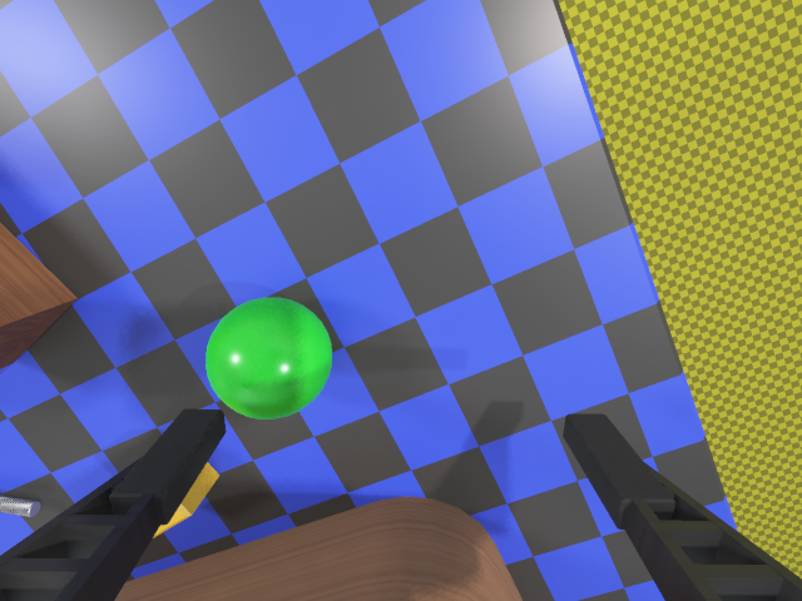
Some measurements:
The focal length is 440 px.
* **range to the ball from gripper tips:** 3.9 centimeters
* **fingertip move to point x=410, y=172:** 0.5 centimeters right / 6.2 centimeters up / 4.4 centimeters forward
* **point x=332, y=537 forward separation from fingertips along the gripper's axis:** 3.1 centimeters
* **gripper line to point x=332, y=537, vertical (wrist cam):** 7.1 centimeters down
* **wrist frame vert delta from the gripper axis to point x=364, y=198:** 5.4 centimeters up
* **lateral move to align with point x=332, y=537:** 2.4 centimeters left
